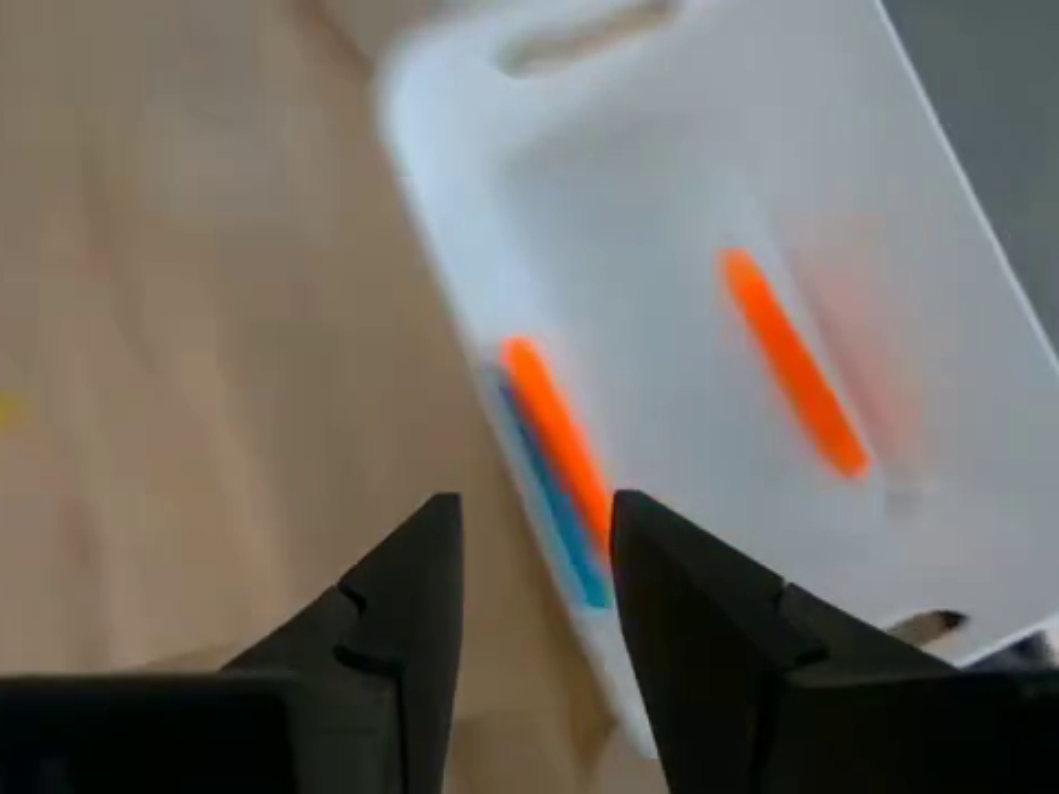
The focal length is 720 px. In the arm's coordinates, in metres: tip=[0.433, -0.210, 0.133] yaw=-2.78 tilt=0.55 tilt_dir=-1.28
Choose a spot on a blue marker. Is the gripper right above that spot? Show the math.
Blue marker: at (557, 506)
Where the gripper would land: (486, 530)
Error right in the image ~ 0.022 m
Error up in the image ~ 0.009 m
Image right, in the arm's axes = (cos(yaw), sin(yaw)) = (cos(-2.78), sin(-2.78)) = (-0.935, -0.354)
Image up, in the arm's axes = (-sin(yaw), cos(yaw)) = (0.354, -0.935)
Move = error right * image right + error up * image up = 0.022 * (-0.935, -0.354) + 0.009 * (0.354, -0.935) = (-0.017, -0.016) m
Target = tip + move = (0.433, -0.210) + (-0.017, -0.016) = (0.416, -0.226) m
Length of the move = sqrt((-0.017)**2 + (-0.016)**2) = 0.023 m
Lined up (within 0.02 m)? 0.023 >= 0.02, so no
